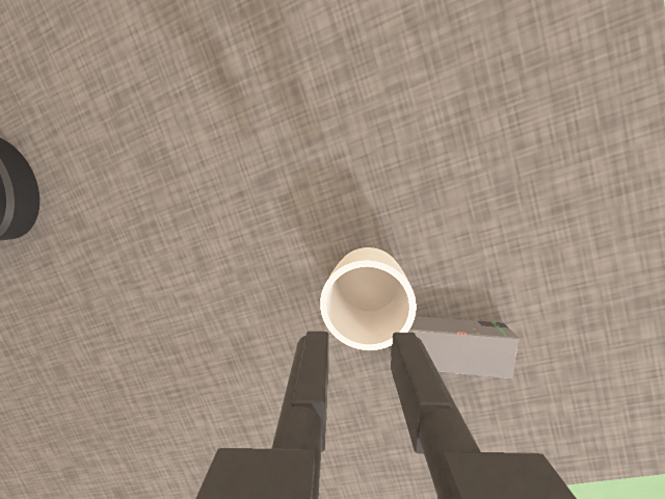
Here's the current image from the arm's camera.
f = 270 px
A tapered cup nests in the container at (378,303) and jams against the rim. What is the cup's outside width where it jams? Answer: approx. 4.7 cm
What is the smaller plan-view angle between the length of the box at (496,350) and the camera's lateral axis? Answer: approx. 1 deg
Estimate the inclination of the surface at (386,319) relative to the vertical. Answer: approx. 2 deg
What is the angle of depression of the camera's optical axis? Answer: approx. 77 deg
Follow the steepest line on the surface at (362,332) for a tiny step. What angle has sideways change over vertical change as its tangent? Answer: approx. 1 deg
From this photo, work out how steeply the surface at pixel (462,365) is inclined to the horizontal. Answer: approx. 0 deg
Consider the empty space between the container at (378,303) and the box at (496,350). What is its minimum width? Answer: approx. 0.6 cm
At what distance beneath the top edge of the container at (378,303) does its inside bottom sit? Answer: approx. 4.5 cm
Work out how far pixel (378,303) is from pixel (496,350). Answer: approx. 8.1 cm
